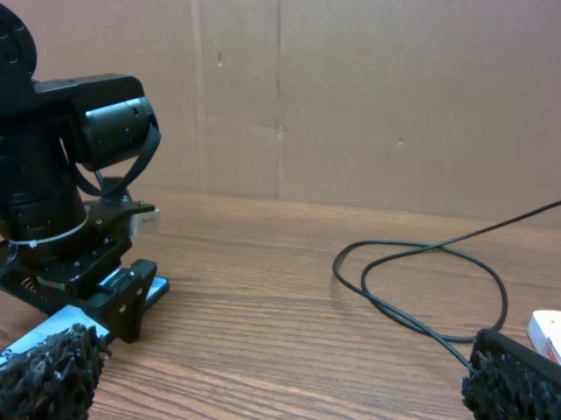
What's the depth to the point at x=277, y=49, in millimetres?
571 millimetres
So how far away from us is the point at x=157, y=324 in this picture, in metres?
0.376 metres
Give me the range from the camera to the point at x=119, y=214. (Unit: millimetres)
347 millimetres
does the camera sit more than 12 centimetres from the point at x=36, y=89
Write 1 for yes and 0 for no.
1
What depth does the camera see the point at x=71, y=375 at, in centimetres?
8.4 centimetres
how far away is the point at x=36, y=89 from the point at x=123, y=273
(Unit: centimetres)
15.2 centimetres
